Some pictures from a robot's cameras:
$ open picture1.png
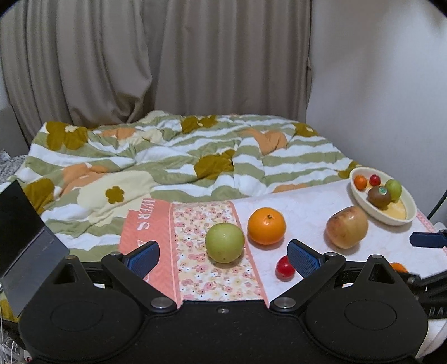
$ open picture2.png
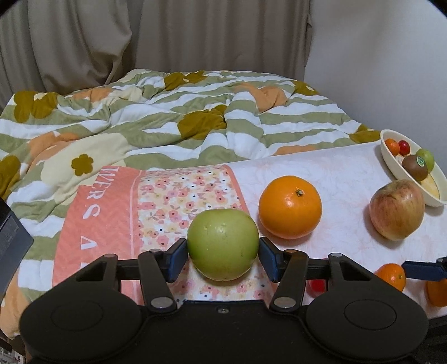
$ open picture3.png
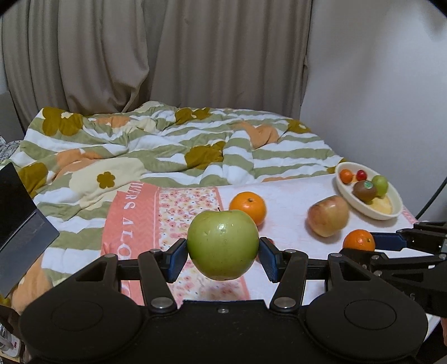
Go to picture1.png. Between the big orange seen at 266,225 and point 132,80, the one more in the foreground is the big orange seen at 266,225.
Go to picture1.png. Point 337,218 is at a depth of 28.7 centimetres.
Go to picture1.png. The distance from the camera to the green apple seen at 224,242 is 26.7 centimetres.
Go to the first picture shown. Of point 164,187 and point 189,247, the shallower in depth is point 189,247.
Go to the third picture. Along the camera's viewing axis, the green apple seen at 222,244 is 12.5 centimetres out.
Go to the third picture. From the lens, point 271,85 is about 139.9 centimetres away.
